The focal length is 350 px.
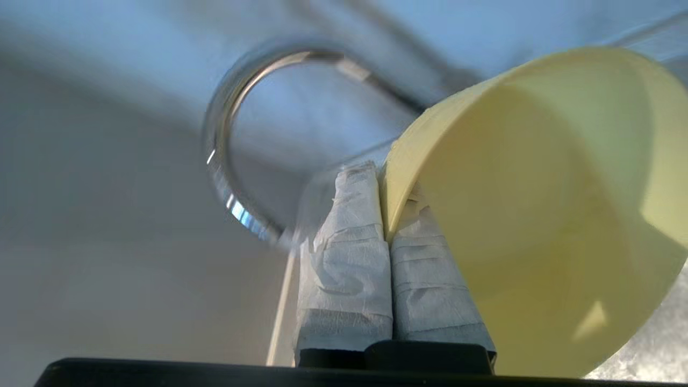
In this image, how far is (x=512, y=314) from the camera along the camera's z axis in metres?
0.18

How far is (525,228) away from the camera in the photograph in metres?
0.19

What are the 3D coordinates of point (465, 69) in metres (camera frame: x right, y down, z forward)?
(0.139, -0.147, 0.403)

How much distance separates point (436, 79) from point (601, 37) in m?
0.17

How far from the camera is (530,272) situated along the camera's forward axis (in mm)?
190

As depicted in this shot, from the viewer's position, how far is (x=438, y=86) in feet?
1.44

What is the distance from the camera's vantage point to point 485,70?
39.8cm

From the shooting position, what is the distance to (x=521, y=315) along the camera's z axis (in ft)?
0.60

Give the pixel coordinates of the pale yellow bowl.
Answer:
[537, 215]

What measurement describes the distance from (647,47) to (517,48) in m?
0.11

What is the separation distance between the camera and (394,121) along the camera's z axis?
1.722ft

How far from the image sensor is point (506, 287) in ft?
0.62

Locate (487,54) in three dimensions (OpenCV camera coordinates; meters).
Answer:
(0.154, -0.155, 0.378)
